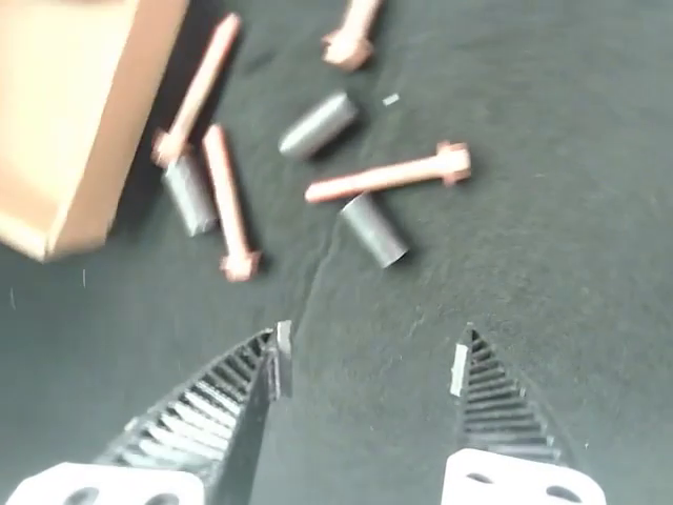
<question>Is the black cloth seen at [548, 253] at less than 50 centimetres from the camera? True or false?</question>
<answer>true</answer>
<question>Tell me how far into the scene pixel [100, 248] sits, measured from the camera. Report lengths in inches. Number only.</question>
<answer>10.2</answer>
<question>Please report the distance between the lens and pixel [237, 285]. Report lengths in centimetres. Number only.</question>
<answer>25.0</answer>
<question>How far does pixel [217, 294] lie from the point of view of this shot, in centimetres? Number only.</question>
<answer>25.4</answer>
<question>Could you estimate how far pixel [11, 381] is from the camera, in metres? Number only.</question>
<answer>0.298</answer>
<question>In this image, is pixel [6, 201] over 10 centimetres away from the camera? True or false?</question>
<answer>true</answer>
